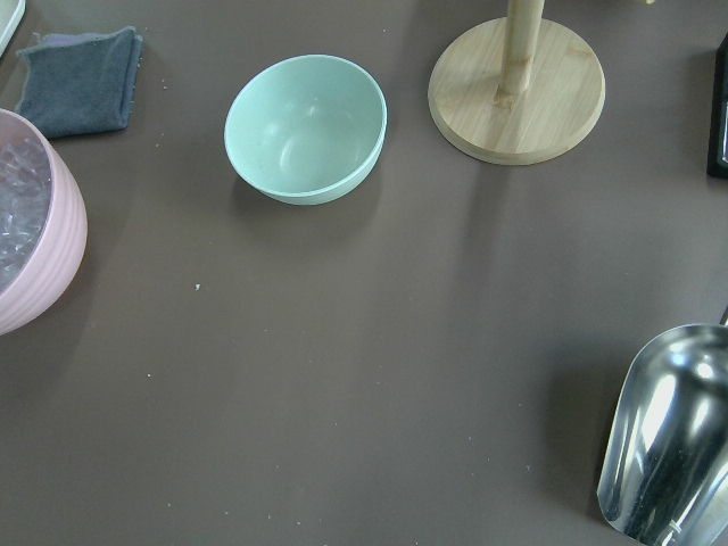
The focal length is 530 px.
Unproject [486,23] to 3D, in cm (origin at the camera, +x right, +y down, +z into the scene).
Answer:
(11.1, -22.8, 48.4)

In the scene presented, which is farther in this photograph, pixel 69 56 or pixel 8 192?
pixel 69 56

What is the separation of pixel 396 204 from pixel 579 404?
0.211m

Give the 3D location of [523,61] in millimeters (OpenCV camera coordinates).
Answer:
(126, -166, 417)

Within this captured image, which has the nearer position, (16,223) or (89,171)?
(16,223)

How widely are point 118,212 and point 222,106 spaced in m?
0.141

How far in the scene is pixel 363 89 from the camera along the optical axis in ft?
1.428

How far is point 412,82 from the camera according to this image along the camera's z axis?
1.601ft

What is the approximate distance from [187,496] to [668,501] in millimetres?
333

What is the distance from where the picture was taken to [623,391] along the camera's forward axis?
0.339 metres

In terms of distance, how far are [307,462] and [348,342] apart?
0.307 ft

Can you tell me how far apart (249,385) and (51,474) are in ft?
0.568

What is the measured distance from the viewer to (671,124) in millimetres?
435

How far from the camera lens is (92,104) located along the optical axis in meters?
0.525

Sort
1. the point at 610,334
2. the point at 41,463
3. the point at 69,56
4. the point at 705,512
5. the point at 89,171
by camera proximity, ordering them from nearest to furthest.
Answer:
the point at 705,512, the point at 610,334, the point at 41,463, the point at 89,171, the point at 69,56

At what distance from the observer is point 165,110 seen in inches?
20.54

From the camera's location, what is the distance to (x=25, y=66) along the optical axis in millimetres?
573

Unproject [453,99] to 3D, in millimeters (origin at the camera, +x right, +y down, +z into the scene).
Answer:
(77, -151, 461)

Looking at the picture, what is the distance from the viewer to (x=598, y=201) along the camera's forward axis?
422 mm

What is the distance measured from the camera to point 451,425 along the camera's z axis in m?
0.383

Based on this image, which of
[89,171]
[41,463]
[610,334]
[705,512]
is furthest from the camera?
[89,171]

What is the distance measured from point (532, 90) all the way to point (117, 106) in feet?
1.284
